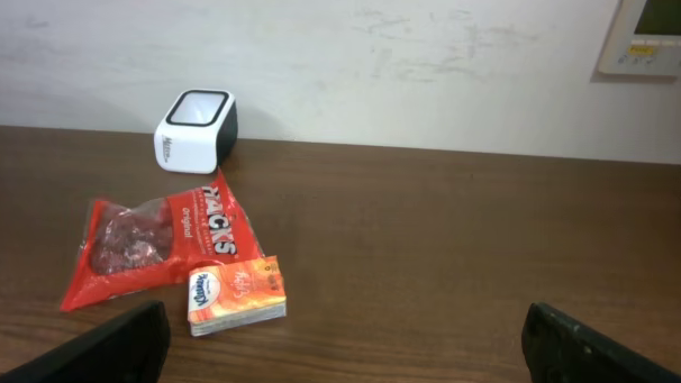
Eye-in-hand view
How much distance separates the camera from the scanner? Use a full sentence.
Answer: The z-distance from the camera to the scanner is 0.505 meters.
Find the distance between the point at [433, 365] and the point at [21, 27]. Use a full sentence.
Answer: Between the point at [433, 365] and the point at [21, 27], the distance is 0.772 meters.
What is the true 3D distance from the point at [415, 302] to the point at [84, 201]? Use a full sentence.
Answer: Measured point to point, the point at [415, 302] and the point at [84, 201] are 0.416 meters apart.
